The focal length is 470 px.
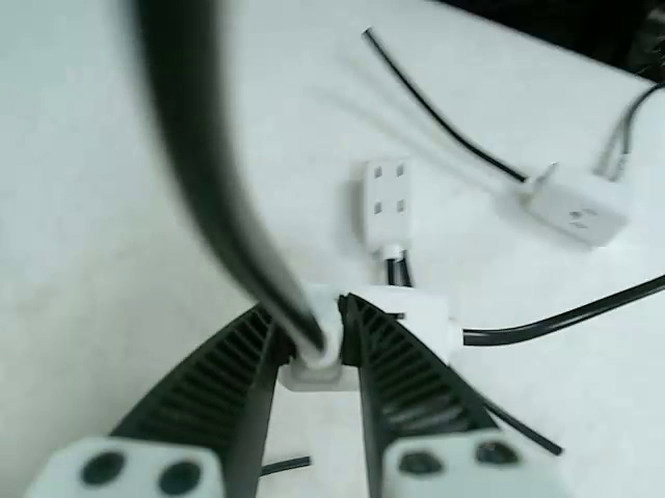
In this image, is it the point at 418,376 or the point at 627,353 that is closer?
the point at 418,376

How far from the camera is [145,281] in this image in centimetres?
24.3

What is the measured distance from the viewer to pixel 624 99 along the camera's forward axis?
313mm

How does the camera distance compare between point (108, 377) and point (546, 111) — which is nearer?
point (108, 377)

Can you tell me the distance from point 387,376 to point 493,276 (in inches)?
6.69

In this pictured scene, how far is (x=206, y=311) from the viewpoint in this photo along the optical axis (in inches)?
9.37

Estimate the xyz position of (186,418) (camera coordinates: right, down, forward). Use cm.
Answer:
(-2.9, 3.1, 8.6)

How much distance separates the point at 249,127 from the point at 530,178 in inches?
6.67

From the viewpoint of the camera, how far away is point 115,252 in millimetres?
250

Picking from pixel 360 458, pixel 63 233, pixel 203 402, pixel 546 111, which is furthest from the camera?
pixel 546 111

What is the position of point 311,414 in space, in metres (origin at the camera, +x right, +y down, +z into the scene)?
(-0.015, 0.077, 0.218)

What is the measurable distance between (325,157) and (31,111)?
0.603 ft

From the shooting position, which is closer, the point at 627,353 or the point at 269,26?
the point at 627,353

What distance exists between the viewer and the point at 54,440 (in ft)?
0.684

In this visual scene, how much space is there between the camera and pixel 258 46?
0.321m

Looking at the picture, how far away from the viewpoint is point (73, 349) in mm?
227

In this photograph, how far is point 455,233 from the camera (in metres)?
0.264

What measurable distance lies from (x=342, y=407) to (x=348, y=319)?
108 millimetres

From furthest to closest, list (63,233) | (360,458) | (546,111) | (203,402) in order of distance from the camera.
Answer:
(546,111), (63,233), (360,458), (203,402)

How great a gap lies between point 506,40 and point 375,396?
316 mm

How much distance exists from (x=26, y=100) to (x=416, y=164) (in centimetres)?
24.6

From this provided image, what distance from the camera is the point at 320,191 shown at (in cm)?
27.3

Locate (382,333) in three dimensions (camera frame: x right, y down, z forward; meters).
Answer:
(0.010, 0.021, 0.116)
